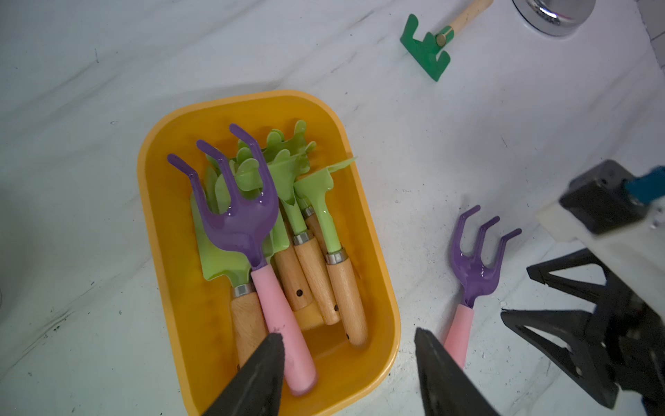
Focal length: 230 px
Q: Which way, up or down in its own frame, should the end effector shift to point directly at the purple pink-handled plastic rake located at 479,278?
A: down
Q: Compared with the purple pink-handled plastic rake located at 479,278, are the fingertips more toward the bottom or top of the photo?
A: bottom
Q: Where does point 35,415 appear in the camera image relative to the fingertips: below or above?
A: below
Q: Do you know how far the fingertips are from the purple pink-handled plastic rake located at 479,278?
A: 9.6 in
